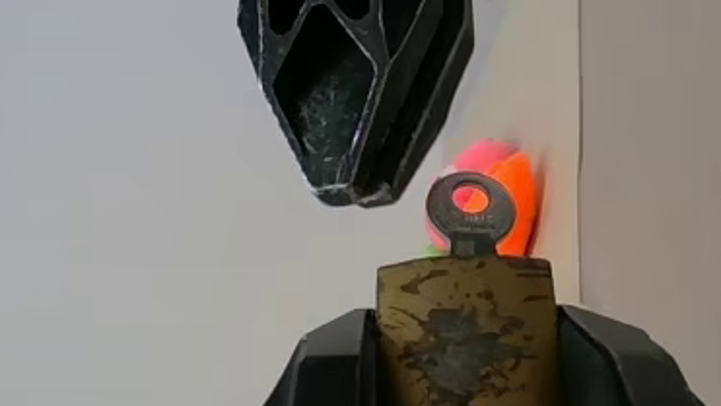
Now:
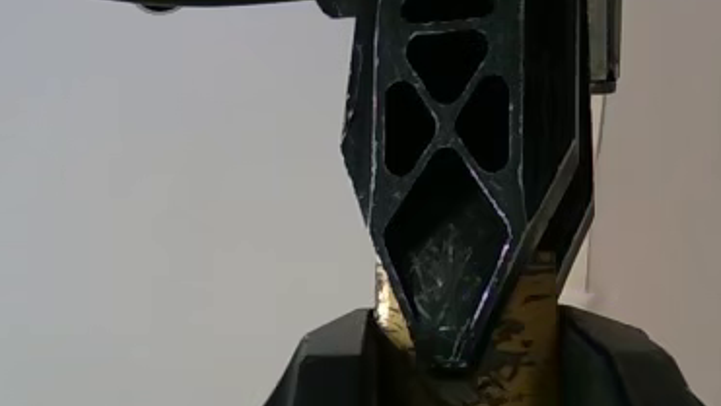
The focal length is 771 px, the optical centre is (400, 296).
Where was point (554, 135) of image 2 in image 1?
moved
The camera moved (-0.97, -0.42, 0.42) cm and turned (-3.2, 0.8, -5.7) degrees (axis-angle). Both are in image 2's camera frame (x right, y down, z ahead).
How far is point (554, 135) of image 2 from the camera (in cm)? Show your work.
Match in image 1: it moved, so can't triangulate
Depth ≈ 8.6 cm
